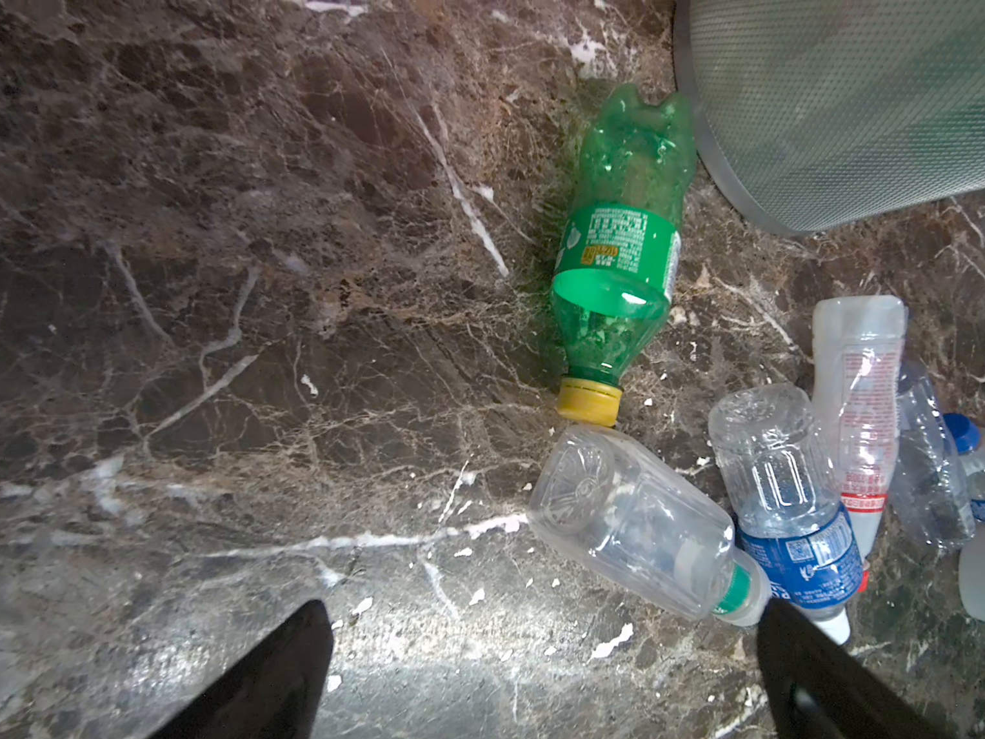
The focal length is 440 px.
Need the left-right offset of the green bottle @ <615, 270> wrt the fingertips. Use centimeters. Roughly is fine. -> Estimate: 4 cm to the right.
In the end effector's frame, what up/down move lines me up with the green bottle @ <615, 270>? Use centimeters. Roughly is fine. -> You'd move 4 cm up.
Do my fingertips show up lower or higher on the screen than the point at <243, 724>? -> The fingertips are higher in the picture.
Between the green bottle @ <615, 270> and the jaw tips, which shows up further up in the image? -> In the image, the green bottle @ <615, 270> appears further up.
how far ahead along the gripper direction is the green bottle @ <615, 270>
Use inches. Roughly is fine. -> 5 in from the fingertips.
